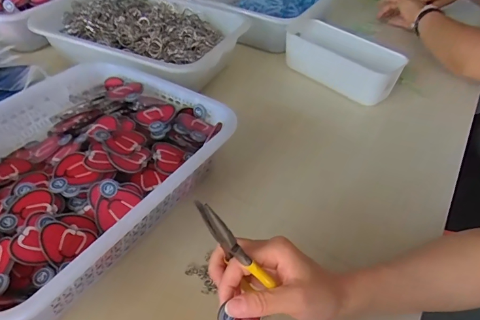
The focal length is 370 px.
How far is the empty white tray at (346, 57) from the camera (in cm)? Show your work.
Edges: (285, 39), (395, 83)
True span ≈ 21.3 cm
Span in the image = √((395 − 285)² + (83 − 39)²) = 118 px
Depth = focal length × true span ÷ span in the image = 370 × 21.3 ÷ 118 = 66.8 cm
